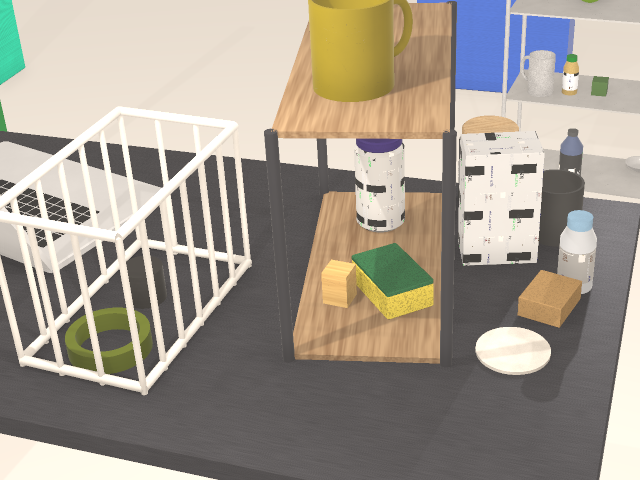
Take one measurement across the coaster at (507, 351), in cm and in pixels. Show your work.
Actual size ≈ 8.4 cm
Endpoints: (476, 351), (550, 351)
Size in pixels = 550 - 476 = 74 px
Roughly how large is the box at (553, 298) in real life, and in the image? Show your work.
Actual size ≈ 6.3 cm
Endpoints: (524, 290), (575, 305)
Size in pixels = sqrt((575 - 524)^2 + (305 - 290)^2) = 53 px
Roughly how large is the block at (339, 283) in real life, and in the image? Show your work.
Actual size ≈ 5.4 cm
Endpoints: (339, 261), (339, 305)
Size in pixels = 305 - 261 = 44 px
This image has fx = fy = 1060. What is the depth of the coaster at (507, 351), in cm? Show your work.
Distance = focal length * actual size / size in pixels = 1060 * 8.4 / 74 = 120.3 cm
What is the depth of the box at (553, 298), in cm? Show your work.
Distance = focal length * actual size / size in pixels = 1060 * 6.3 / 53 = 126.0 cm
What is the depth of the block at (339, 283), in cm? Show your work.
Distance = focal length * actual size / size in pixels = 1060 * 5.4 / 44 = 130.1 cm
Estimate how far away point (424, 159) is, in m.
3.321
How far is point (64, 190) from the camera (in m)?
1.264
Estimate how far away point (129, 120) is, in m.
3.680
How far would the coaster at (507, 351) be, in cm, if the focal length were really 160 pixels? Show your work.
Distance = focal length * actual size / size in pixels = 160 * 8.4 / 74 = 18.2 cm
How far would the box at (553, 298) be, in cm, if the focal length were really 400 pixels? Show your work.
Distance = focal length * actual size / size in pixels = 400 * 6.3 / 53 = 47.5 cm
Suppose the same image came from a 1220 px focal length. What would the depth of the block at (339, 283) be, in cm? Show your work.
Distance = focal length * actual size / size in pixels = 1220 * 5.4 / 44 = 149.7 cm
